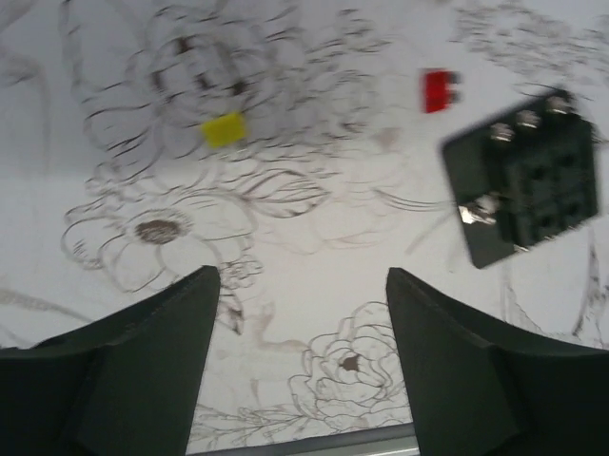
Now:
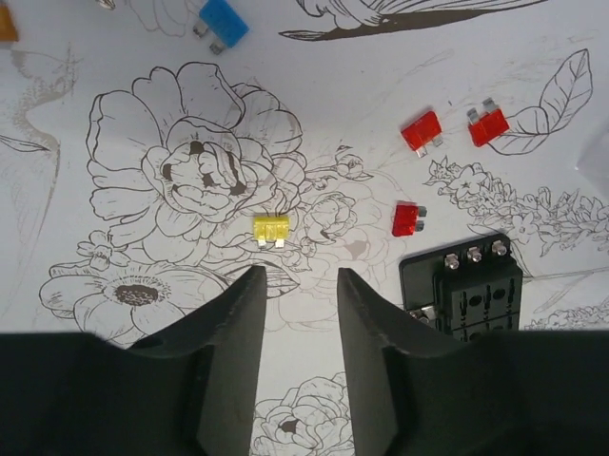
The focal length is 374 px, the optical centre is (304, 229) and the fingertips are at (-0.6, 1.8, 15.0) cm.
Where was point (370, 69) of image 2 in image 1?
out of view
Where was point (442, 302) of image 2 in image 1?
[500, 185]
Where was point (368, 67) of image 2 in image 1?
out of view
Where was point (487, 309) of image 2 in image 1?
[556, 182]
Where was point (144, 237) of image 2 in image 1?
[151, 162]
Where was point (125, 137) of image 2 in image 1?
[104, 47]
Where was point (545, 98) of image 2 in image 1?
out of view
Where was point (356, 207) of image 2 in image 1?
[376, 86]
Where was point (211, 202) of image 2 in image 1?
[212, 109]
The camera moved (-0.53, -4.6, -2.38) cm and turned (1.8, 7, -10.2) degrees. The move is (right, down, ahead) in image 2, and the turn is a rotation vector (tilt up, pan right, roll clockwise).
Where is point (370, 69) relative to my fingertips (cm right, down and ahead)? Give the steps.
In image 1: out of view, so can't triangulate
Depth by eye ≈ 17.8 cm
Right of the camera = (x - centre x) × depth / focal length = (370 - 304) × 17.8 / 374 = 3.1 cm
Down from the camera = (y - centre y) × depth / focal length = (69 - 229) × 17.8 / 374 = -7.6 cm
Offset = (right, down, depth) - fingertips = (3.1, -7.6, 17.8) - (-0.6, 1.8, 15.0) = (3.7, -9.4, 2.8) cm
Between the fingers? no
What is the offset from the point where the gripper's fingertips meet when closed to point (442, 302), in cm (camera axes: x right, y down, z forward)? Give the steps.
In image 1: (500, 185)
Lens distortion: small
With the camera's turn undone = (500, 185) rotated by (-1.8, -7, 10.2) degrees = (448, 228)
Disparity in y = 228 - 302 = -74 px
Pixels from centre = 228 - 229 = -1 px
Depth = (focal length × move down - pixels from centre × move ahead) / disparity = (374 × (-4.6) - (-1) × (-2.38)) / (-74) = (-1720.4 - 2.38) / (-74) = -1722.78 / (-74) = 23.3 cm
Right of the camera = (x - centre x) × depth / focal length = (442 - 304) × 23.3 / 374 = 8.6 cm
Down from the camera = (y - centre y) × depth / focal length = (302 - 229) × 23.3 / 374 = 4.5 cm
Offset = (right, down, depth) - fingertips = (8.6, 4.5, 23.3) - (-0.6, 1.8, 15.0) = (9.2, 2.7, 8.3) cm
Between the fingers? no
